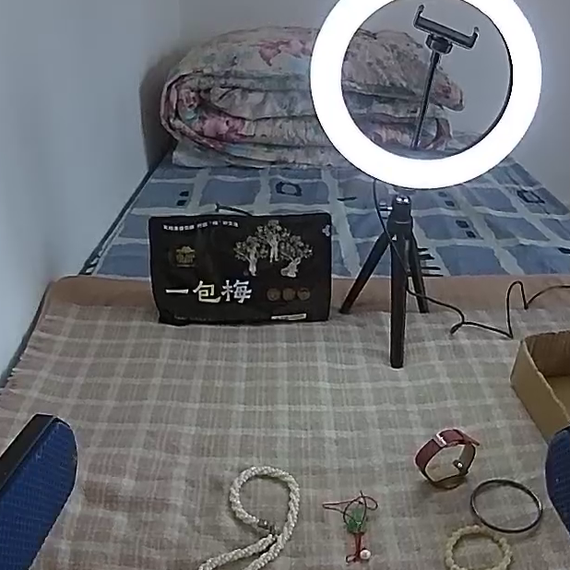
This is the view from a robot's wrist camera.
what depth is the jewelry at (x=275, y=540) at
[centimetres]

45.2 centimetres

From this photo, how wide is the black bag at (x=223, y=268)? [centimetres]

14.3 centimetres

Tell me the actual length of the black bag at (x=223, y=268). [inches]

9.3 inches

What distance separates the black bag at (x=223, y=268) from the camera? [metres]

0.735 metres

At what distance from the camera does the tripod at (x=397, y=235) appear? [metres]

0.695 metres

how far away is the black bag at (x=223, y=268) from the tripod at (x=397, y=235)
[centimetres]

22.7 centimetres

